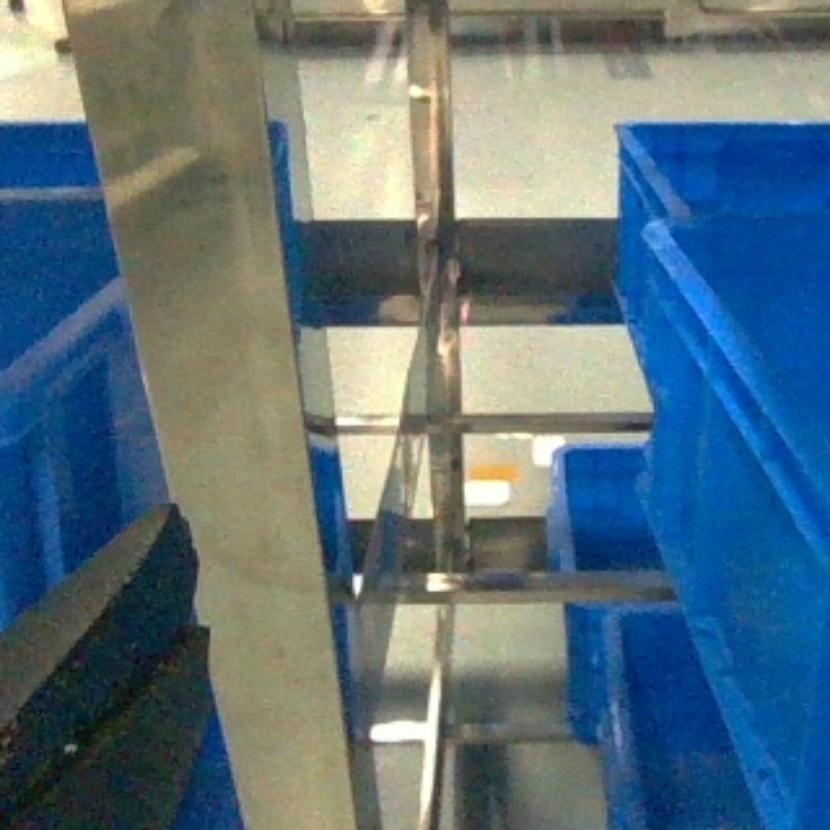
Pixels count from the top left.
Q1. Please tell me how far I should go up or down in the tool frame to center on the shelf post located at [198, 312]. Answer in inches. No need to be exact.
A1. down: 2 in

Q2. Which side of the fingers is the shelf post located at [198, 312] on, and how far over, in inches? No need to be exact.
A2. left: 3 in

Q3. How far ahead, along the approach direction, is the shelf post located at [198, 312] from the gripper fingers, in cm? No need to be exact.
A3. approximately 12 cm

